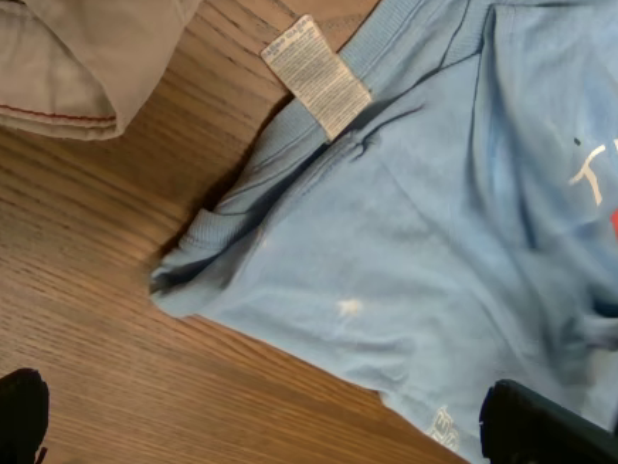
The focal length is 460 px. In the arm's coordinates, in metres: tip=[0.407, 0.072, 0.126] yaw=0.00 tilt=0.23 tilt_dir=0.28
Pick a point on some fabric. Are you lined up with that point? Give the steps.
Fabric: at (34, 53)
Going straight down, the gripper lands at: (205, 197)
Error right in the picture: about -0.052 m
Error up in the picture: about 0.064 m
Picture right, in the arm's axes = (cos(yaw), sin(yaw)) = (cos(0.00), sin(0.00)) = (1.000, 0.000)
Picture up, in the arm's axes = (-sin(yaw), cos(yaw)) = (0.000, 1.000)
Move = error right * picture right + error up * picture up = -0.052 * (1.000, 0.000) + 0.064 * (0.000, 1.000) = (-0.052, 0.064) m
Goal = tip + move = (0.407, 0.072) + (-0.052, 0.064) = (0.355, 0.136) m
Distance to move = sqrt((-0.052)^2 + 0.064^2) = 0.082 m
Lined up (within 0.02 m)? 0.082 >= 0.02, so no
